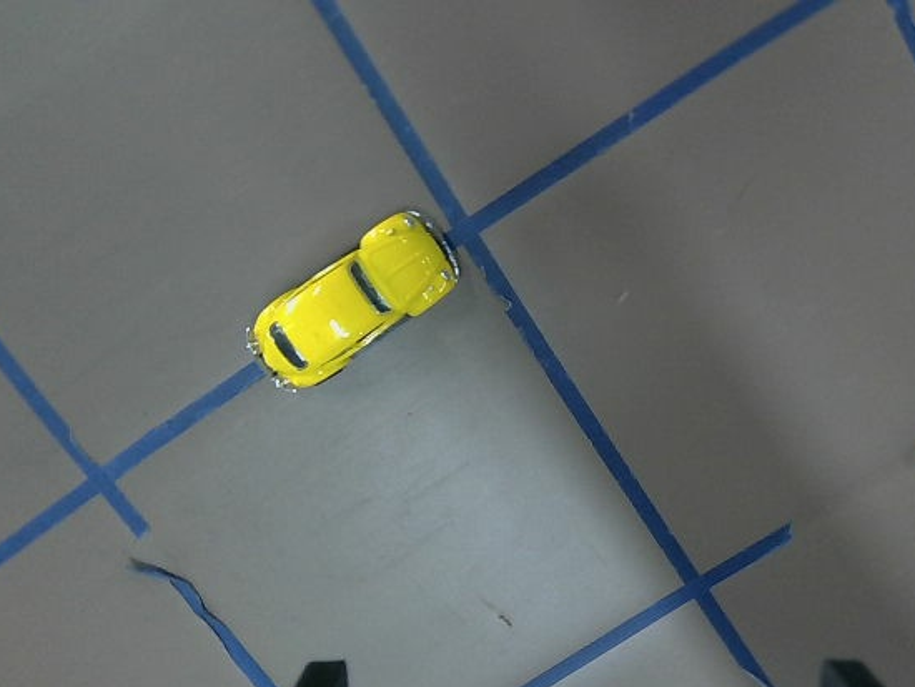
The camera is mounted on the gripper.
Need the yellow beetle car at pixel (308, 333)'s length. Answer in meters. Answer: about 0.11 m
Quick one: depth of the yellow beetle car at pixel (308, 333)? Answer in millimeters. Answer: about 355 mm
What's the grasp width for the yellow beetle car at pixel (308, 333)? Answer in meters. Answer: about 0.04 m
